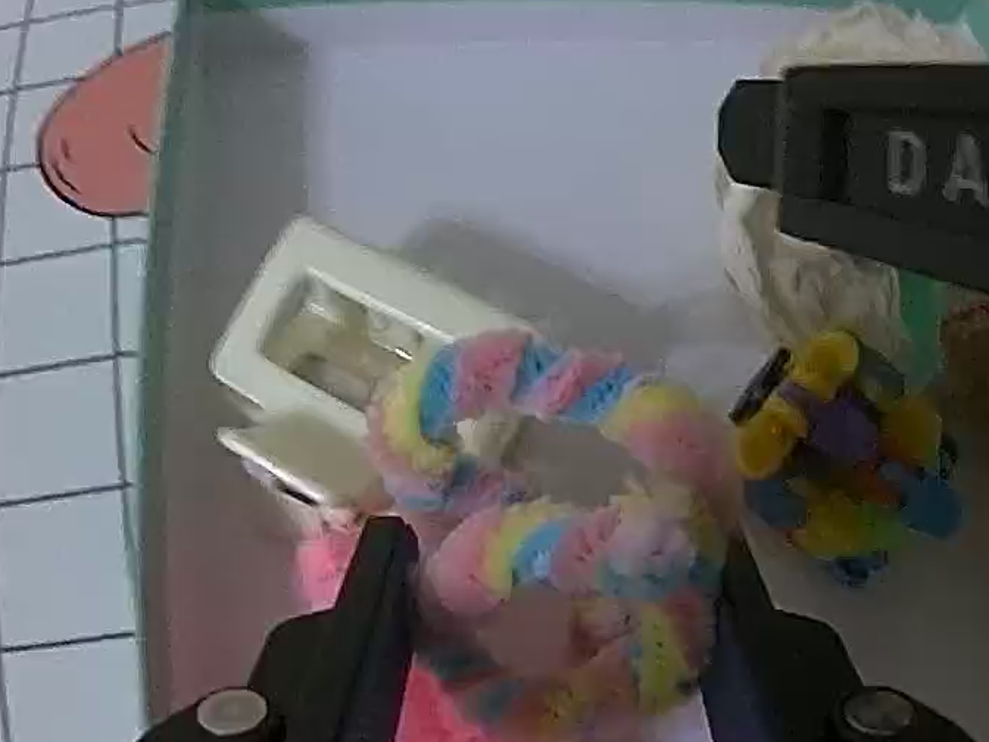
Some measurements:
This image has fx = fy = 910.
If this picture were projected onto a screen, which side would the colourful block toy at (845, 461) be on for the audience in front: right or left? Right.
If the robot exchanged the positions of the pastel rainbow fuzzy pipe-cleaner twist at (640, 561) and the colourful block toy at (845, 461), would the colourful block toy at (845, 461) appear on the right or left of the pastel rainbow fuzzy pipe-cleaner twist at (640, 561)? Left.
In a re-render with exponential distance fog, which would show stronger contrast, the pastel rainbow fuzzy pipe-cleaner twist at (640, 561) or the colourful block toy at (845, 461)? The pastel rainbow fuzzy pipe-cleaner twist.
